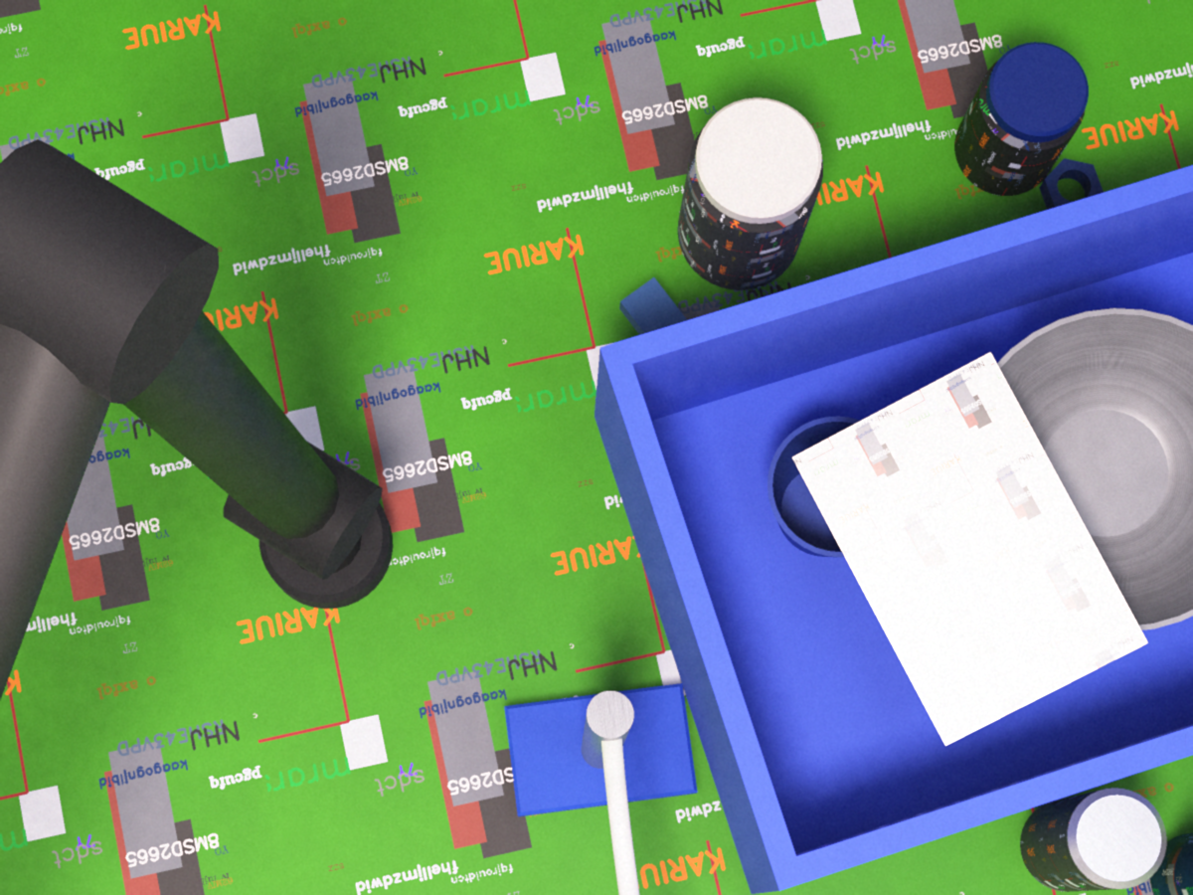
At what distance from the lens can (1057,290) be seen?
1389 millimetres

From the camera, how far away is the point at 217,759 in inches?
52.62

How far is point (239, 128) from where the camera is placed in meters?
1.416

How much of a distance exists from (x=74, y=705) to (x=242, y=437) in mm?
478

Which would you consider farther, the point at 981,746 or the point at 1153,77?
the point at 1153,77

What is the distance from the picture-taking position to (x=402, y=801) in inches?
52.50

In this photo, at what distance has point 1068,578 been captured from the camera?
1219mm

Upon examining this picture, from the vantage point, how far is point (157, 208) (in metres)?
1.404

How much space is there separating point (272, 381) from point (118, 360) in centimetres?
70.1

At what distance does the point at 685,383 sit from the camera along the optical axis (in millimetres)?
1306

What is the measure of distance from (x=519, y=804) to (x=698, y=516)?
203 millimetres

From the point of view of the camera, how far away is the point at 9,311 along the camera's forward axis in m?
0.690

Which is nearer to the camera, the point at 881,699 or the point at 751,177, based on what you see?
the point at 751,177

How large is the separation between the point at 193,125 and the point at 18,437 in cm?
74.3

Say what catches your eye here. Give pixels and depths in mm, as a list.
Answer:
- jar [749,193]: 1260 mm
- can [1094,841]: 1203 mm

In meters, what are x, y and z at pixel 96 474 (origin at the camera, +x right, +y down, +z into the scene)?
(-0.301, 0.016, 1.370)

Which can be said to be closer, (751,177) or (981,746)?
(751,177)

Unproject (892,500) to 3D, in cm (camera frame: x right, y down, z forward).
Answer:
(16.1, 2.9, 123.2)
